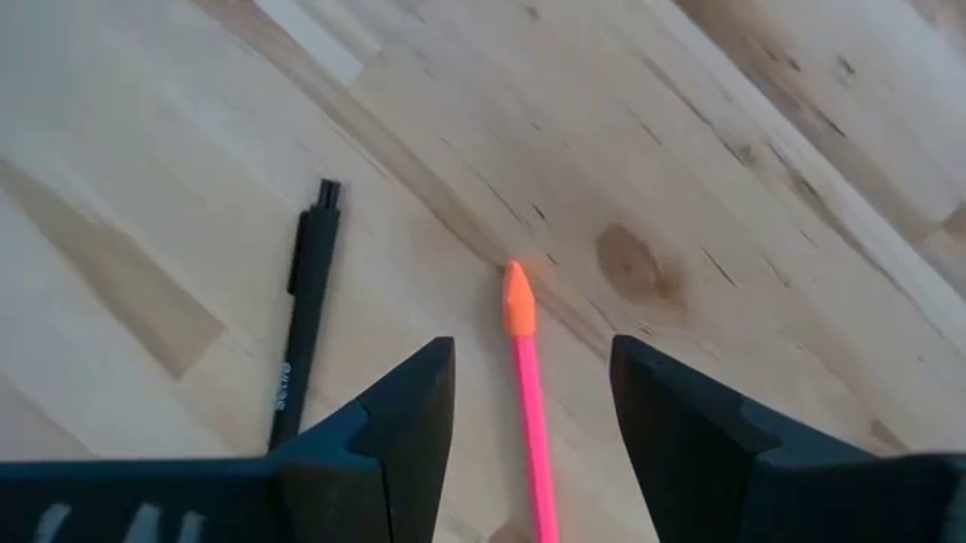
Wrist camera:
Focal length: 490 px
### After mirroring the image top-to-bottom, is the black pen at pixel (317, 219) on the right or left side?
left

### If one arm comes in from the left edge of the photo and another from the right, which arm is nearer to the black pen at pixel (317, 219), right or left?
left

